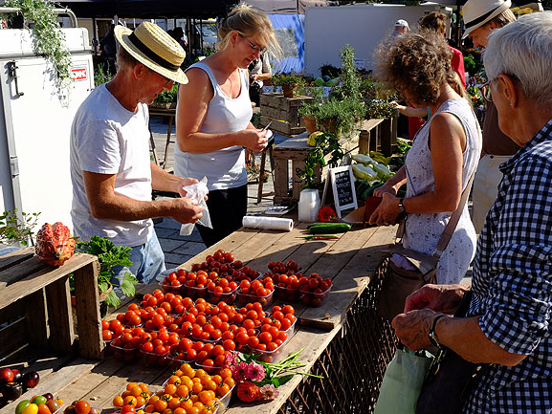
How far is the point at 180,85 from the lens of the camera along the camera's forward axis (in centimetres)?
354

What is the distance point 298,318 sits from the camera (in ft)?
8.51

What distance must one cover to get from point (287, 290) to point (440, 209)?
0.80 meters

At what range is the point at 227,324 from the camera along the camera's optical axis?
2.32 meters

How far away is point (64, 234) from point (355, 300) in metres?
1.47

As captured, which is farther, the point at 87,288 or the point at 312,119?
the point at 312,119

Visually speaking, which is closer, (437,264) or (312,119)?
(437,264)

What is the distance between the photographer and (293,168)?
468 cm

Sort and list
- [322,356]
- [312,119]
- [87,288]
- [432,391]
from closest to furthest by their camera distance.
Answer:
[432,391] → [87,288] → [322,356] → [312,119]

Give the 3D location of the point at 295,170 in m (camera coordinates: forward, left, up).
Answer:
(4.58, -0.14, 0.27)

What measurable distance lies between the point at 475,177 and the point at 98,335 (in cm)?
312

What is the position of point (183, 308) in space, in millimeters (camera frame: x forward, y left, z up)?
(2473, 377, -412)

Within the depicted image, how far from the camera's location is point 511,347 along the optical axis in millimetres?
1434

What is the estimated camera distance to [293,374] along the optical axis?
2161mm

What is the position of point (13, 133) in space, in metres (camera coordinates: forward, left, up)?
(5.80, 2.48, 0.70)

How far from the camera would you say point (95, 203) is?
274cm

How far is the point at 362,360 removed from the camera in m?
3.35

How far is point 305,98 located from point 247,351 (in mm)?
6187

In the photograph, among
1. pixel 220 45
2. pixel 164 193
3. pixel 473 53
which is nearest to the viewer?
pixel 220 45

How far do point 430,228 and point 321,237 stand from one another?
859 millimetres

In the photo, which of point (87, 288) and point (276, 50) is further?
point (276, 50)

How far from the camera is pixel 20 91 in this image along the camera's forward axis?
582 centimetres

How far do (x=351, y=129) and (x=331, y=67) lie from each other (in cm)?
844
